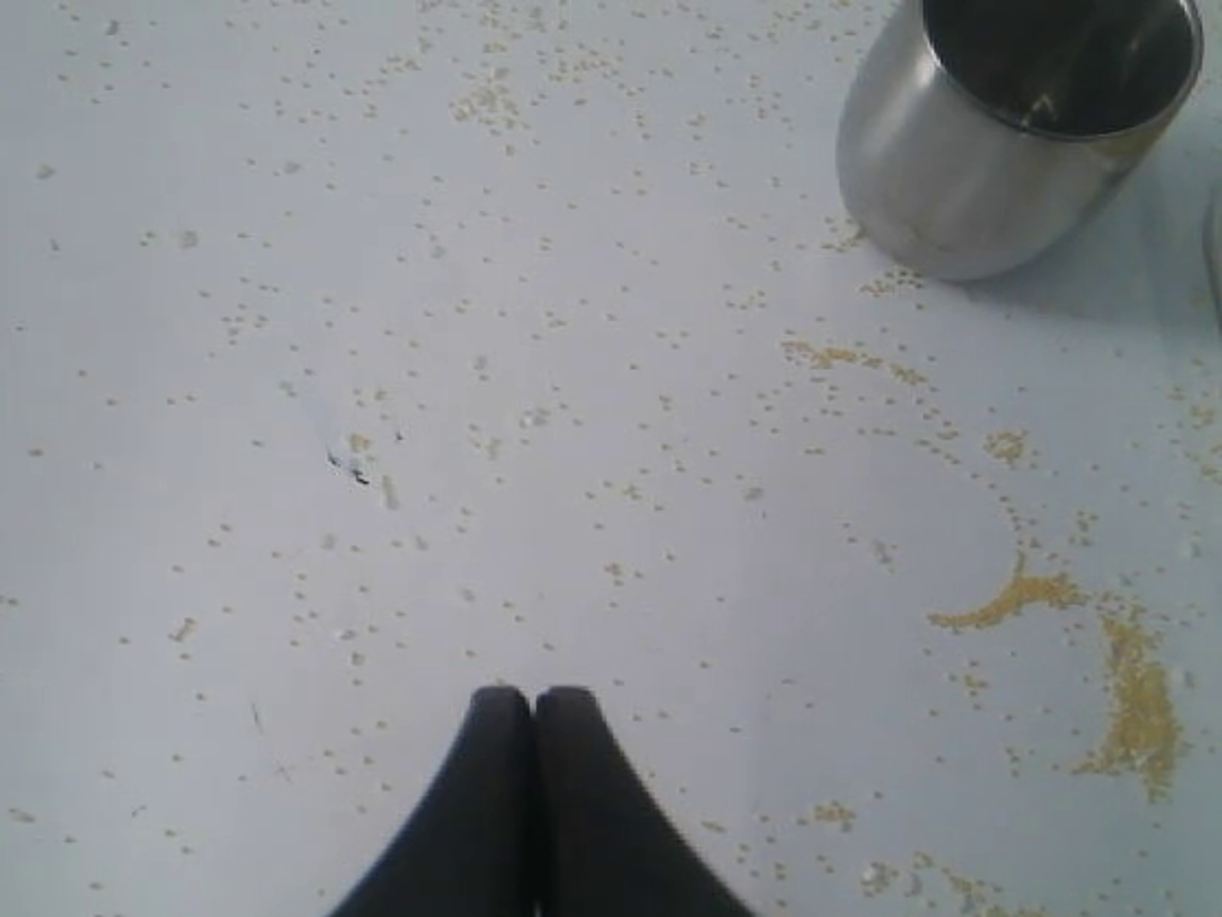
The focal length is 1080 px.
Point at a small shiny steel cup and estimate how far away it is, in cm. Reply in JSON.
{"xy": [998, 119], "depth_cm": 24.9}
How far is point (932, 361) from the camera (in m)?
0.31
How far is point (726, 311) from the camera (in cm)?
31.2
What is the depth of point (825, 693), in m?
0.28
